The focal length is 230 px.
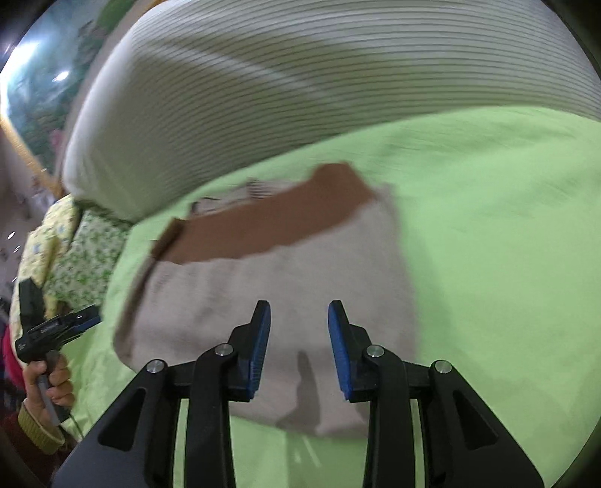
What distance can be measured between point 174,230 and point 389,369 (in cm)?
37.6

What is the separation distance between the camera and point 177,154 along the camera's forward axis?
34.0 centimetres

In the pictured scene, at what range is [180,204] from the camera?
42.0cm

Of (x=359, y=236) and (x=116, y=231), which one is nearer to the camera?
(x=359, y=236)

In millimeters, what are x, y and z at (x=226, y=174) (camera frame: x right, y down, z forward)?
(-125, -128, 373)

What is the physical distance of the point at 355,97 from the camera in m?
0.253

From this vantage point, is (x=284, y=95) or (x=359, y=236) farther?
(x=284, y=95)

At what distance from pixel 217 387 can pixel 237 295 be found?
0.590 ft

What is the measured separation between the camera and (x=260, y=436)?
0.560 ft

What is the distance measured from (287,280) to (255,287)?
0.036 meters

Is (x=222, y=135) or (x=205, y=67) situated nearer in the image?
(x=205, y=67)

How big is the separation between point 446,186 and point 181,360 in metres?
0.346

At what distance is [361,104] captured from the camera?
26.0cm

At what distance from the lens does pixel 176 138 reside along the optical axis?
313 millimetres

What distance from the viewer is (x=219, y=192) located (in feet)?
1.196

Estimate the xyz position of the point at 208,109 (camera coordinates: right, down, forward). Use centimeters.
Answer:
(-13.3, -20.3, 27.6)

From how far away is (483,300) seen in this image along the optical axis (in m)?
0.136
